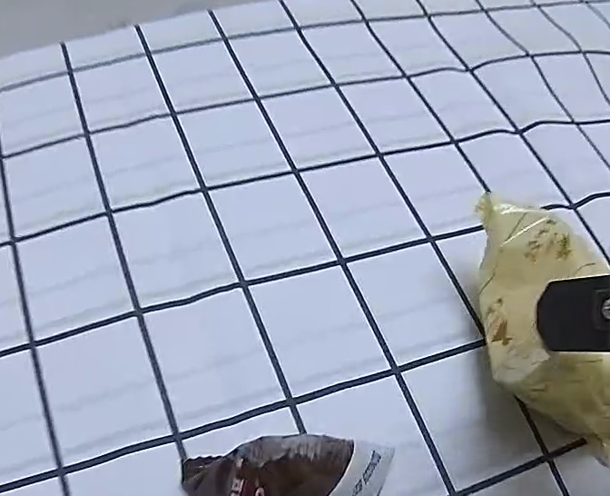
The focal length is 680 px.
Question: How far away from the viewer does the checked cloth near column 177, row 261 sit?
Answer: Roughly 24.4 cm.

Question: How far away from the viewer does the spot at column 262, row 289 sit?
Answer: Roughly 24.1 cm.

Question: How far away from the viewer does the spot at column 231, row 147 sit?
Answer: Roughly 28.2 cm.

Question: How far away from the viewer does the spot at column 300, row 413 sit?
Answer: Roughly 21.3 cm.

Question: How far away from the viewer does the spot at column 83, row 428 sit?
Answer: Roughly 20.1 cm.

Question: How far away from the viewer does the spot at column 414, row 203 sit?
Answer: Roughly 27.5 cm.

